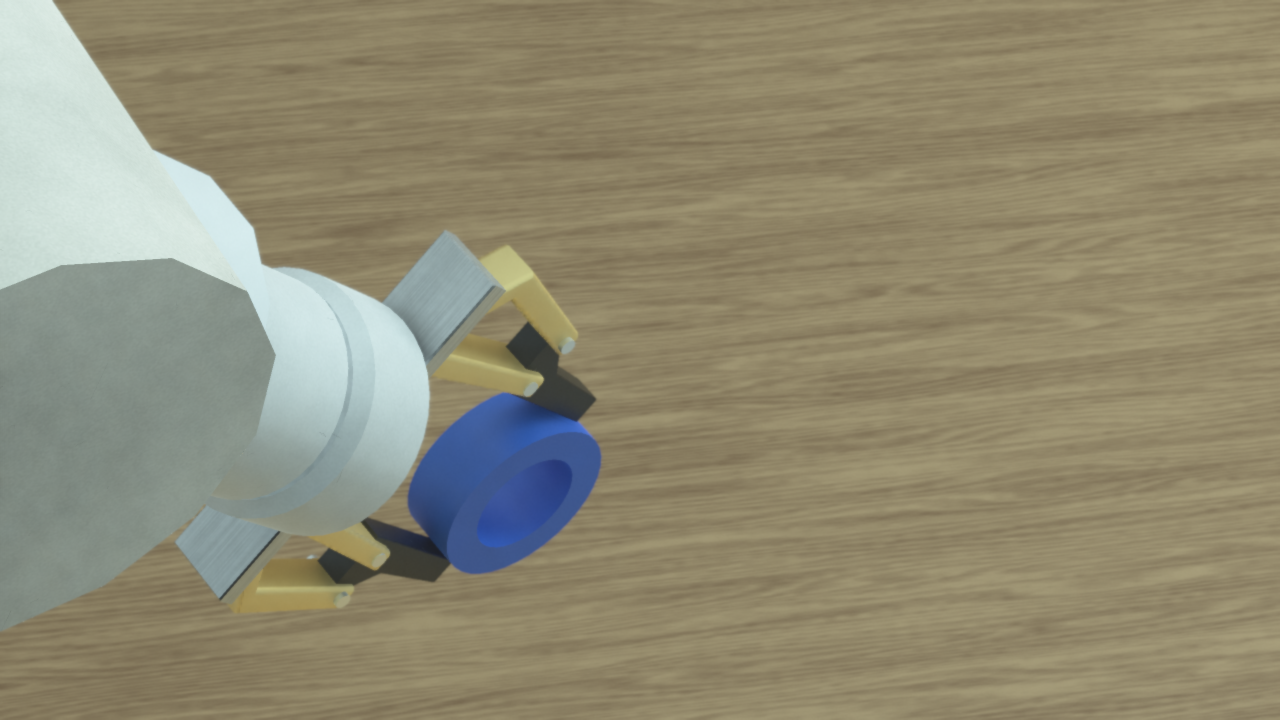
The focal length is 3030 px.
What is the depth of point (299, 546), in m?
2.037
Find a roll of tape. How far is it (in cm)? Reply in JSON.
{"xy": [502, 483], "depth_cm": 81.4}
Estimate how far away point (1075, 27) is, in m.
2.395
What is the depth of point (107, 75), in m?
2.289
